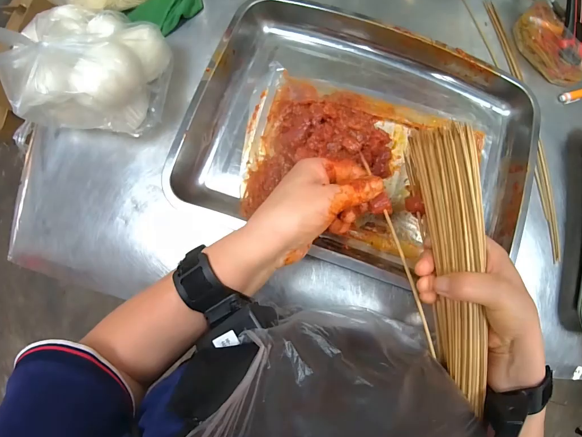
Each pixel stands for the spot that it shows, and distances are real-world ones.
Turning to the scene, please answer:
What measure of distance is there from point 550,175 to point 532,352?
271 millimetres

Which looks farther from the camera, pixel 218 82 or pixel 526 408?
pixel 218 82

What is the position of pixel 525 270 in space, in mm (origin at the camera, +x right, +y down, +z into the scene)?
(307, 59, 378)

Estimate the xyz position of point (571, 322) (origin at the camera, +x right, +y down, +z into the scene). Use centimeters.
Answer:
(39.0, 12.9, 35.0)

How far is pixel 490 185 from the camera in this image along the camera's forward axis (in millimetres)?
375

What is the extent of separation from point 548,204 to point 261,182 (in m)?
0.372

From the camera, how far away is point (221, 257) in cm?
26.1

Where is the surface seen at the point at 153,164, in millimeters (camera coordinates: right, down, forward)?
(-171, -71, 413)

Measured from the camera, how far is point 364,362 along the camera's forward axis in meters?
0.219

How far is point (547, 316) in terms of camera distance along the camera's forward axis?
1.143 feet

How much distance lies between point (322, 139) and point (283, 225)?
0.141 metres

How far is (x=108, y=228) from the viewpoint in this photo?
0.400 m

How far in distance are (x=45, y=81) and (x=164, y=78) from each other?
5.83 inches

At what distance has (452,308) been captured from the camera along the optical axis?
0.833 feet

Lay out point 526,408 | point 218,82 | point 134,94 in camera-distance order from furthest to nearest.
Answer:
1. point 218,82
2. point 134,94
3. point 526,408

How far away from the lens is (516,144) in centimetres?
35.7

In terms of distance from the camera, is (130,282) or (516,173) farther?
(130,282)

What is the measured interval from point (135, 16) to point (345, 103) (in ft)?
1.088

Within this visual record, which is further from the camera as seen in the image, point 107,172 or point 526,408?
point 107,172

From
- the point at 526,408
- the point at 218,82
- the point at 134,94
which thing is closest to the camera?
the point at 526,408

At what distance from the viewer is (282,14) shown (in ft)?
1.284

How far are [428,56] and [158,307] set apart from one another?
40.5 cm

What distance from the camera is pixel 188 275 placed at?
10.09 inches
